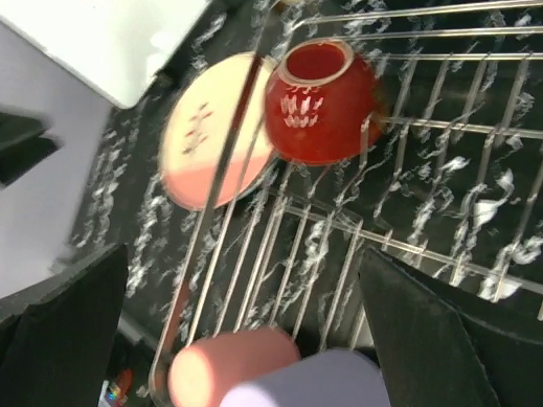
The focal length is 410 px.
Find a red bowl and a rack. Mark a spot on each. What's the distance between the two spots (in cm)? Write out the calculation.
Red bowl: pixel (321, 92), depth ≈ 32.6 cm
Rack: pixel (496, 141), depth ≈ 33.8 cm
Gap in the image plane ≈ 15.3 cm
Depth gap = 33.8 − 32.6 = 1.2 cm
Total distance = √(gap in the image plane² + depth gap²) = √(15.3² + 1.2²) = 15.3 cm
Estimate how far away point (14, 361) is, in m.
0.078
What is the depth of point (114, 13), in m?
0.619
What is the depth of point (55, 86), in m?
0.734
